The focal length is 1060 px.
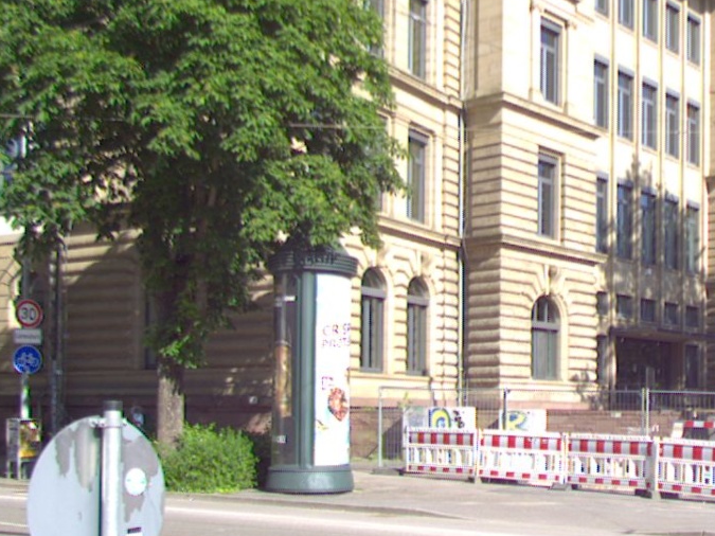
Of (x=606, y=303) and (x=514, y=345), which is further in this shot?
(x=606, y=303)

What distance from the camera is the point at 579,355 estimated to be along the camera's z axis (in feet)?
119

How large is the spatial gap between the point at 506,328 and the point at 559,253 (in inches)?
145

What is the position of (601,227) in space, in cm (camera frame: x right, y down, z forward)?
(925, -154, 3961)

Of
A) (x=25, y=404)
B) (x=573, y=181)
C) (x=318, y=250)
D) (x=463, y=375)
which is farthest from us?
(x=573, y=181)

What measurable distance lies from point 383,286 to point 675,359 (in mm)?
16529

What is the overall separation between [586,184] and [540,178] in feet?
5.86

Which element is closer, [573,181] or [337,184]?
[337,184]

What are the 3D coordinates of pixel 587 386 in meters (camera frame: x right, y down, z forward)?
(8.17, 4.00, 36.66)

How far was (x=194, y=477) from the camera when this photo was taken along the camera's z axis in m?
19.9

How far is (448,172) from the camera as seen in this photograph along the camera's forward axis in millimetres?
34957

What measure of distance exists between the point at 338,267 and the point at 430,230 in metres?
14.8

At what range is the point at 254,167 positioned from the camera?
21470 millimetres

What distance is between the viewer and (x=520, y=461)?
25711mm

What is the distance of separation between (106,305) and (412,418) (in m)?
9.38

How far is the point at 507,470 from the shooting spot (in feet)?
85.3

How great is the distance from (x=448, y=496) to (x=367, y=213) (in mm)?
5801

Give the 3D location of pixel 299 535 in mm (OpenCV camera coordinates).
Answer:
(-732, 3325, 13498)

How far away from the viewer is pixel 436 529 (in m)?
14.6

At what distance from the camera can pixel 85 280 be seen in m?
31.2

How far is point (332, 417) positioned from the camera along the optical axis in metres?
19.5

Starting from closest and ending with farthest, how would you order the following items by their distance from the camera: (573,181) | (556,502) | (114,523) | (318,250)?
(114,523)
(556,502)
(318,250)
(573,181)
